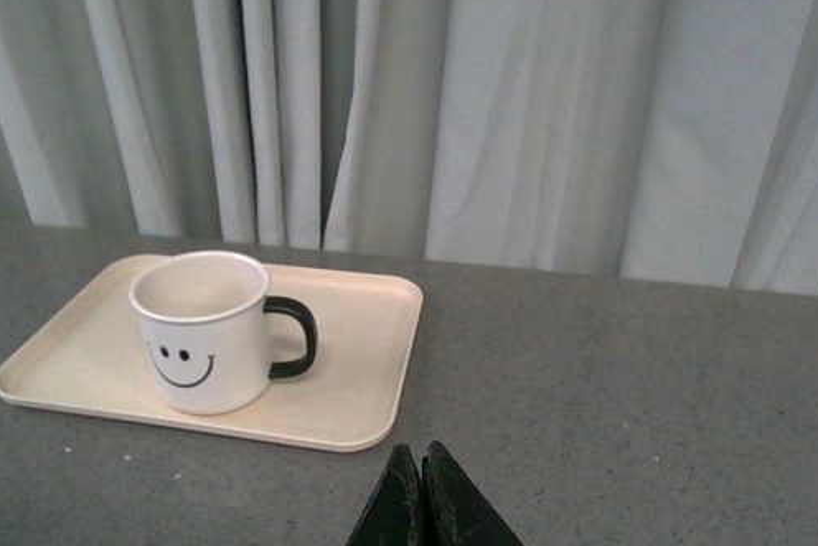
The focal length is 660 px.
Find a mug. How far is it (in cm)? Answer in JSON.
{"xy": [228, 353], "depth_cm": 44.0}
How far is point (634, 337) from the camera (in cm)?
55.7
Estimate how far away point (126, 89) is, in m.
0.635
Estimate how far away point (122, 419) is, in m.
0.466
